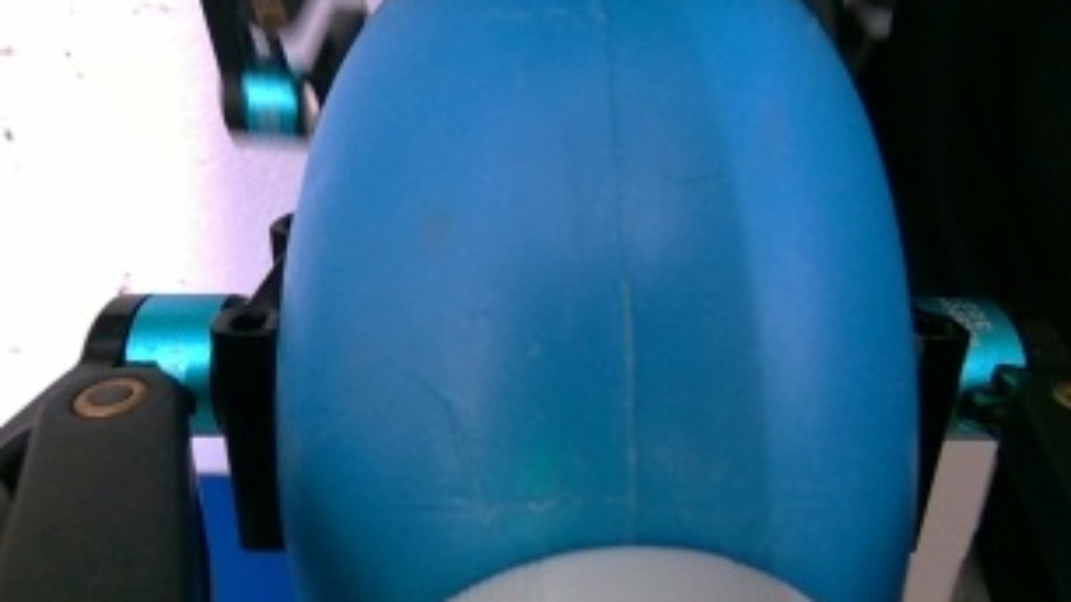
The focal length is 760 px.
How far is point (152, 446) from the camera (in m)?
0.067
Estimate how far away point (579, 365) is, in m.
0.063
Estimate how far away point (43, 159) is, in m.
0.293
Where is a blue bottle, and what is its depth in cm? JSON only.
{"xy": [603, 278], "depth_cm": 6.4}
